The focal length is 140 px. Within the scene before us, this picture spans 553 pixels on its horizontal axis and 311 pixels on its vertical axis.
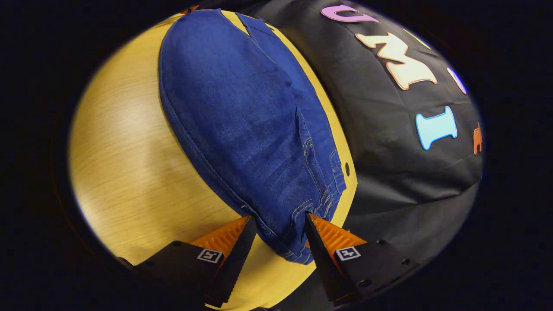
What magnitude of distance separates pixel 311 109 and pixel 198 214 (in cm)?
31.2

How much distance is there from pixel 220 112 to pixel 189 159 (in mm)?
63

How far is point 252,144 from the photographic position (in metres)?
0.157

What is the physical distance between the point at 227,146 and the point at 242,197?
61 mm

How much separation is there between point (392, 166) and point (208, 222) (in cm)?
71.0

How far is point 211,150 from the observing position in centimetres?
12.0

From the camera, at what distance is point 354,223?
0.657m

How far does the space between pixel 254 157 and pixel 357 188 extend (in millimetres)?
718

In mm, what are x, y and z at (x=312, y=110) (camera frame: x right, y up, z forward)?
(84, 131, 302)

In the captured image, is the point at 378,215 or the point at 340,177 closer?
the point at 340,177

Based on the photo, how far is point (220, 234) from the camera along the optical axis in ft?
0.308

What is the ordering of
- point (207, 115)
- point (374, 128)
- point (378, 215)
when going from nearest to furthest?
point (207, 115) → point (374, 128) → point (378, 215)

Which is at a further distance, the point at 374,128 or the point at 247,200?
the point at 374,128

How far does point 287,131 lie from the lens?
214mm

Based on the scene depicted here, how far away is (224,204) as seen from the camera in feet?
0.421

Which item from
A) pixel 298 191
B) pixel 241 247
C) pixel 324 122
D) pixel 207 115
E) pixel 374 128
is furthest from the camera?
pixel 374 128

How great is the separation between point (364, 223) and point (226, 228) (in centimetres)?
83.8

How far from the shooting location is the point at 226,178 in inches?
5.02

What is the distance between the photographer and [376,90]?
14.34 inches

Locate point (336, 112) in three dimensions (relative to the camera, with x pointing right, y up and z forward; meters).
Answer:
(0.258, 0.226, 0.527)

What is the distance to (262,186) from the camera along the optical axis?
15.7 cm

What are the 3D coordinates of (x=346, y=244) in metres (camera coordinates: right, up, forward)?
(0.055, -0.076, 0.078)
